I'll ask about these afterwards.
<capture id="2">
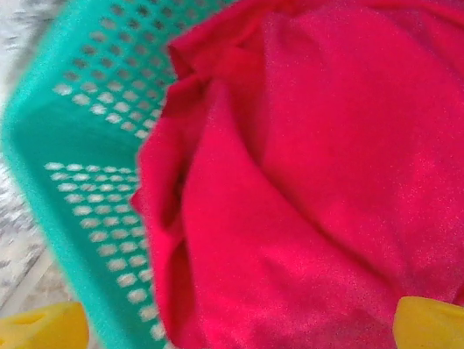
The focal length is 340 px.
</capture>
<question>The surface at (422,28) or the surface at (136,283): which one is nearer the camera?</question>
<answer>The surface at (422,28).</answer>
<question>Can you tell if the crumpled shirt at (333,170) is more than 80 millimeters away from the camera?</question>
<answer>Yes.</answer>
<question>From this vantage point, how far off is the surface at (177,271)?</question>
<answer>153 millimeters.</answer>
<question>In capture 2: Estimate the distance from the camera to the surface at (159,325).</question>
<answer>155 millimeters.</answer>
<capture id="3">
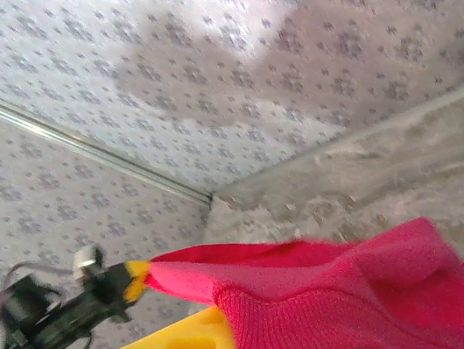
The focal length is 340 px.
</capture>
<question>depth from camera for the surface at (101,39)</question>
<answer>583 millimeters.</answer>
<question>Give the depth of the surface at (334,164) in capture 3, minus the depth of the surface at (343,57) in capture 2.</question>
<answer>522 millimeters.</answer>
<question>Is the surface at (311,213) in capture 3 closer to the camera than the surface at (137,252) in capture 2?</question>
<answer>No.</answer>
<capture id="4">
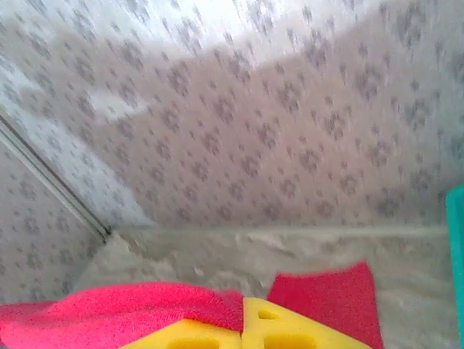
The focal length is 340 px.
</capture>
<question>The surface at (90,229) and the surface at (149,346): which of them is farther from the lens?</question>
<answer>The surface at (90,229).</answer>
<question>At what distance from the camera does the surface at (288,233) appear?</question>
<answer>712 millimeters.</answer>
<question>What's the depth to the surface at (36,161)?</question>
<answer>849 millimeters.</answer>
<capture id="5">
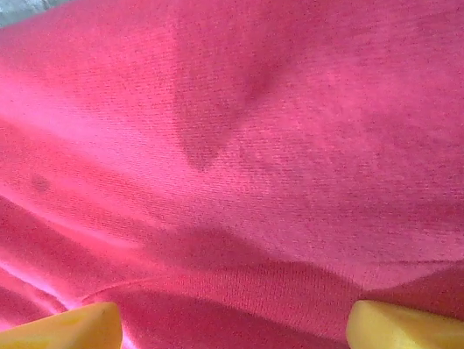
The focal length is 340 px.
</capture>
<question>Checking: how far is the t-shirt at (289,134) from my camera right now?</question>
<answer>73 millimeters.</answer>
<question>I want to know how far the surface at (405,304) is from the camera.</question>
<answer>78 millimeters.</answer>
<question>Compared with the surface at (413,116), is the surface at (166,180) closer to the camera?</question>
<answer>No.</answer>
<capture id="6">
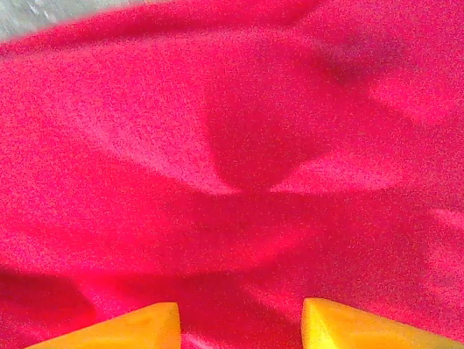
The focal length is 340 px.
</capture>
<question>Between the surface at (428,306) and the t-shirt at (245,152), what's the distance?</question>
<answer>77 millimeters.</answer>
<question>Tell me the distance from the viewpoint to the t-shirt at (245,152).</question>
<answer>99 millimeters.</answer>
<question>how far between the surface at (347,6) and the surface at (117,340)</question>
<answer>100 millimeters.</answer>
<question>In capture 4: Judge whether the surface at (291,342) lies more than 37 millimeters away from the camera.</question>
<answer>Yes.</answer>
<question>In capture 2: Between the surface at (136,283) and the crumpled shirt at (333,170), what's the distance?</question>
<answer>111 millimeters.</answer>
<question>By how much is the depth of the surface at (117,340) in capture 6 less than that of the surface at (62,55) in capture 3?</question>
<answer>566 millimeters.</answer>
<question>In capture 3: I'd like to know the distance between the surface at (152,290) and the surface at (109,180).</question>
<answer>320 millimeters.</answer>
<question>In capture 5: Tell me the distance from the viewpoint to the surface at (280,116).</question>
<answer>73 millimeters.</answer>
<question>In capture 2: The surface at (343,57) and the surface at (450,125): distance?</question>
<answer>49 millimeters.</answer>
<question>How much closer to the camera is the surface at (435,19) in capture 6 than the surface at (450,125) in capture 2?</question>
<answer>27 millimeters.</answer>
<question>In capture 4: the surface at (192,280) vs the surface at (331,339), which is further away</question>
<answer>The surface at (192,280).</answer>
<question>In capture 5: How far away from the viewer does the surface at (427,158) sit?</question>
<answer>66 millimeters.</answer>
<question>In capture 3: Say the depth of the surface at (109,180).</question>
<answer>930 millimeters.</answer>
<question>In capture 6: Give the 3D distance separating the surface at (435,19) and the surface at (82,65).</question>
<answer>96 millimeters.</answer>
